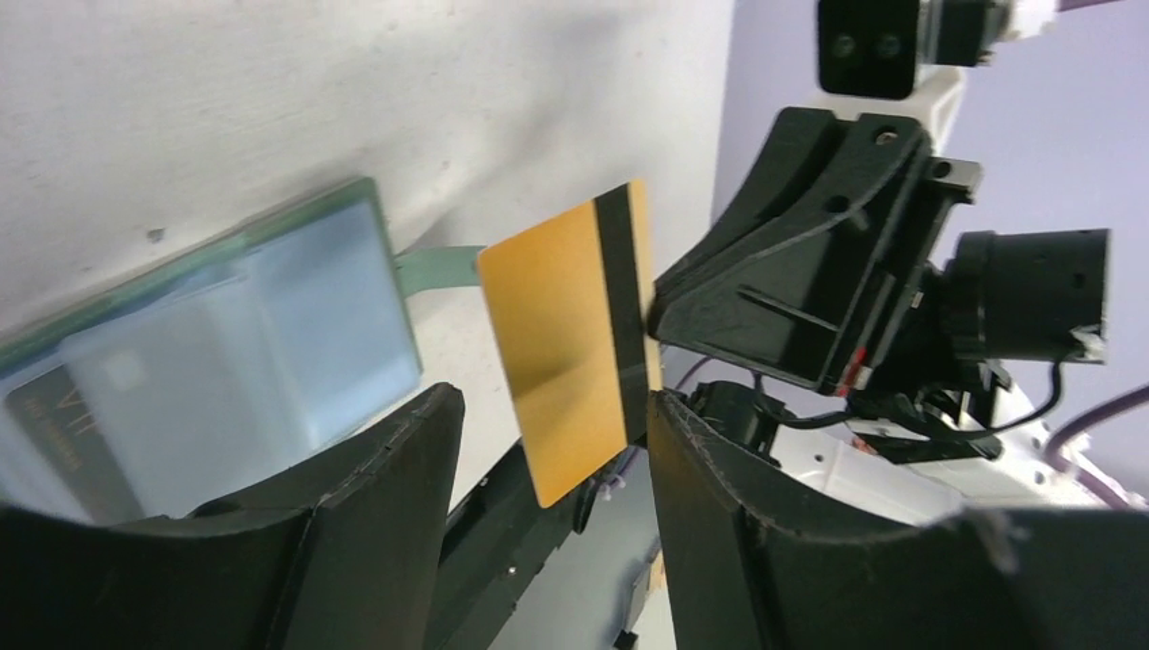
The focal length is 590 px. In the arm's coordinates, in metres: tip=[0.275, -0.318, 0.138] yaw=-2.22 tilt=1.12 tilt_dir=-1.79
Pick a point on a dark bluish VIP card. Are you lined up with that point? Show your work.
Dark bluish VIP card: at (45, 405)
Going straight down, the gripper lands at: (528, 391)
Error right in the picture ≈ -0.061 m
Error up in the picture ≈ -0.010 m
Picture right, in the arm's axes = (cos(yaw), sin(yaw)) = (cos(-2.22), sin(-2.22)) = (-0.605, -0.797)
Picture up, in the arm's axes = (-sin(yaw), cos(yaw)) = (0.797, -0.605)
Move = error right * picture right + error up * picture up = -0.061 * (-0.605, -0.797) + (-0.010) * (0.797, -0.605) = (0.029, 0.055) m
New position = tip + move = (0.275, -0.318) + (0.029, 0.055) = (0.304, -0.263) m
Distance to move = sqrt(0.029^2 + 0.055^2) = 0.062 m
Lined up (within 0.02 m)? 0.062 >= 0.02, so no
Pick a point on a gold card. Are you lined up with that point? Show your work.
Gold card: at (568, 274)
Going straight down, the gripper lands at: (528, 391)
Error right in the picture ≈ 0.013 m
Error up in the picture ≈ 0.029 m
Picture right, in the arm's axes = (cos(yaw), sin(yaw)) = (cos(-2.22), sin(-2.22)) = (-0.605, -0.797)
Picture up, in the arm's axes = (-sin(yaw), cos(yaw)) = (0.797, -0.605)
Move = error right * picture right + error up * picture up = 0.013 * (-0.605, -0.797) + 0.029 * (0.797, -0.605) = (0.015, -0.028) m
New position = tip + move = (0.275, -0.318) + (0.015, -0.028) = (0.290, -0.346) m
Distance to move = sqrt(0.015^2 + (-0.028)^2) = 0.032 m
Lined up (within 0.02 m)? 0.032 >= 0.02, so no
